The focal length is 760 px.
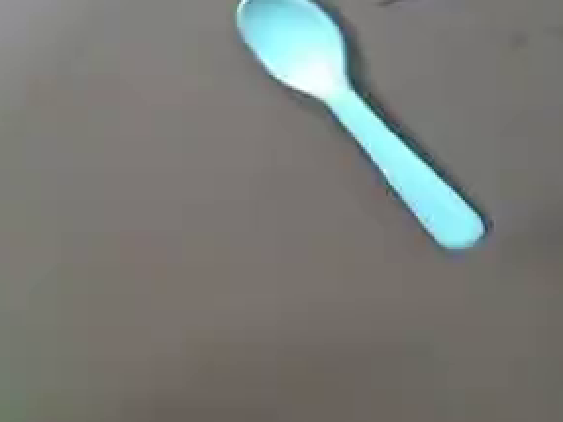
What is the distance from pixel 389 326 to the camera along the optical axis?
40.3 centimetres

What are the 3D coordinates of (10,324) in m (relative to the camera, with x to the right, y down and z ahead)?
(-0.164, 0.069, 0.444)

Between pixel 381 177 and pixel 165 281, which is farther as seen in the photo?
pixel 165 281

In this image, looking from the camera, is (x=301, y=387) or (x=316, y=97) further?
(x=301, y=387)

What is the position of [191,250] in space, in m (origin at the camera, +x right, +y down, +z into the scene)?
(-0.047, 0.020, 0.389)

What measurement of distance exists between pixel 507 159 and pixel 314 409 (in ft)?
0.639

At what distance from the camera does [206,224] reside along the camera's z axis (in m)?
0.377

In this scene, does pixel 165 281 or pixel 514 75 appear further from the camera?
pixel 165 281

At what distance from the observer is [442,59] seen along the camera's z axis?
31.1 centimetres

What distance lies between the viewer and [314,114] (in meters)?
0.332

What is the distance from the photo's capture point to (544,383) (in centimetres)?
41.2

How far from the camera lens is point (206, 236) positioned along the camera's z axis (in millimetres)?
382

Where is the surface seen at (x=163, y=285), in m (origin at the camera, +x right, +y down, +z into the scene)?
(-0.064, 0.040, 0.407)

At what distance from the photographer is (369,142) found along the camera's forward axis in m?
0.336

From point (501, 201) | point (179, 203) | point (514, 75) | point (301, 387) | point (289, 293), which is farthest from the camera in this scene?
point (301, 387)

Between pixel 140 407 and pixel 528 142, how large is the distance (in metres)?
0.284

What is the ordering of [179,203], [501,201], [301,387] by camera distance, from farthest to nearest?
1. [301,387]
2. [179,203]
3. [501,201]

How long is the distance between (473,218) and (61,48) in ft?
0.654

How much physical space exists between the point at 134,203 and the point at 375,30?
0.479ft

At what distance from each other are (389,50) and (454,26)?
0.026 m

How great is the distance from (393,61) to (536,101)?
0.059 meters

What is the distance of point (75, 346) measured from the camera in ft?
1.470

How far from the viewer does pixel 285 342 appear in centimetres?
42.0
